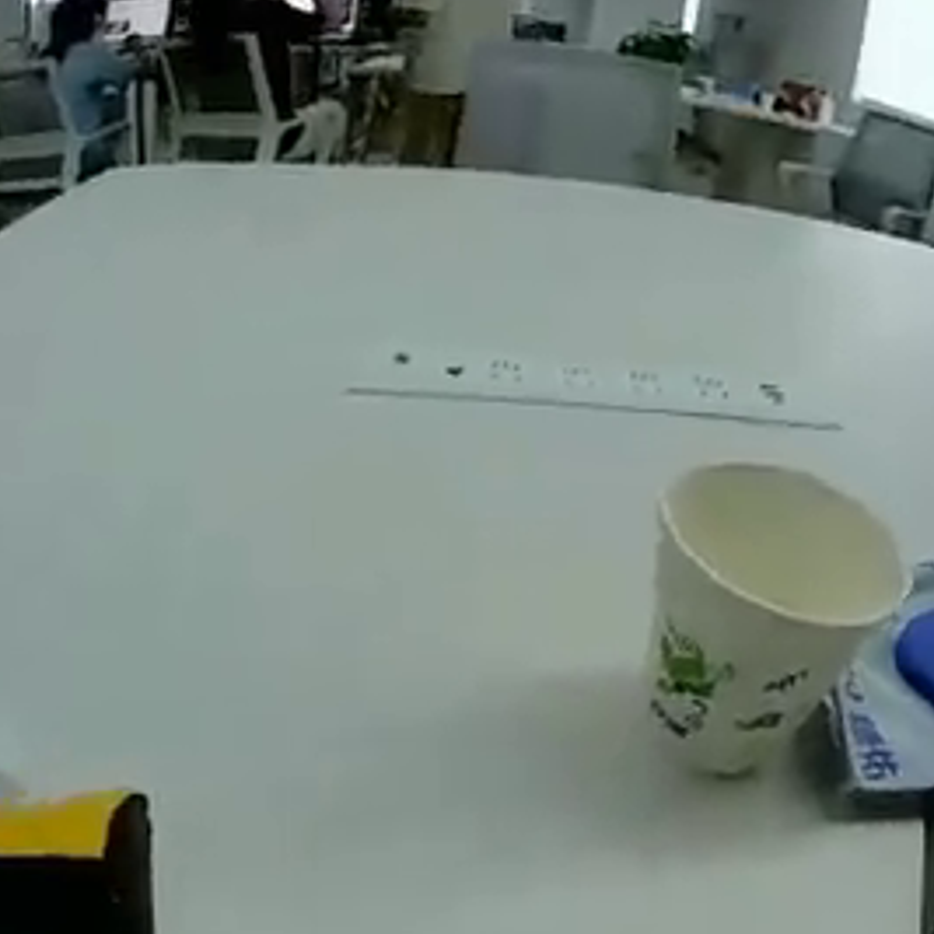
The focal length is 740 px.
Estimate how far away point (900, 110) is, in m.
3.378
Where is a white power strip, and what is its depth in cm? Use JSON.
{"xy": [439, 376], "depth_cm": 41.3}
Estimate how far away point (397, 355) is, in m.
0.429
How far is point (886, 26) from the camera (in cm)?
336.9
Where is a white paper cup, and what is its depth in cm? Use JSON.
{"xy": [774, 571], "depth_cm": 21.6}
